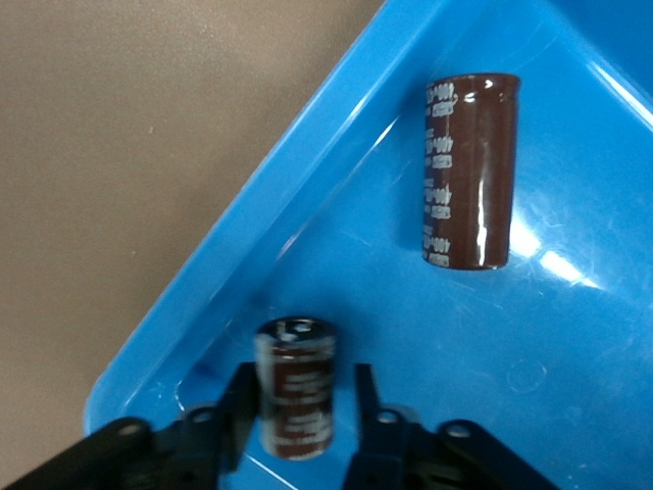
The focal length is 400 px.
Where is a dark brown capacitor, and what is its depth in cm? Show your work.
Pixel: (470, 107)
Edge pixels: (467, 269), (473, 75)
Size in the image = √((473 - 467)² + (269 - 75)²) = 194 px
Actual size ≈ 6.0 cm
Depth = focal length × actual size / size in the image = 400 × 6.0 / 194 = 12.4 cm
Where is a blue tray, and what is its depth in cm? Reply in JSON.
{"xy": [534, 349], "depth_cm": 16.5}
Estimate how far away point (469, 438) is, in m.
0.105
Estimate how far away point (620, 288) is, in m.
0.159
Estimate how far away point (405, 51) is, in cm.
11.3
